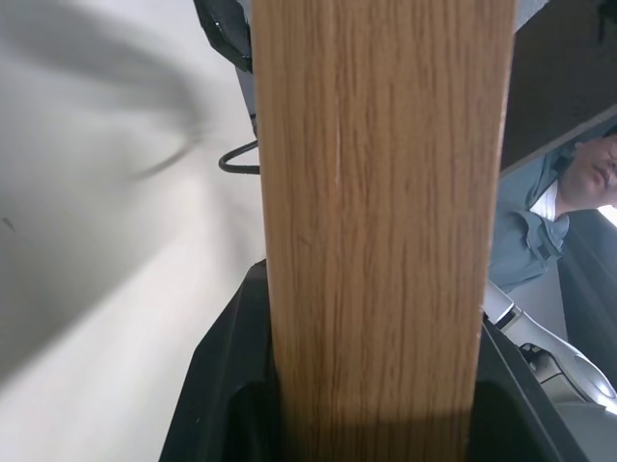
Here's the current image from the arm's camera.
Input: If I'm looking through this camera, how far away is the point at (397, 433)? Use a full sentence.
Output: Seen from the camera, the point at (397, 433) lies at a depth of 0.055 metres.
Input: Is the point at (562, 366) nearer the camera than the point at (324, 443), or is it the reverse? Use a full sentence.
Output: Comparing the point at (562, 366) with the point at (324, 443), the nearer to the camera is the point at (324, 443).
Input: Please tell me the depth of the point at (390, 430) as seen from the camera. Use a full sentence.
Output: The point at (390, 430) has a depth from the camera of 0.055 metres.
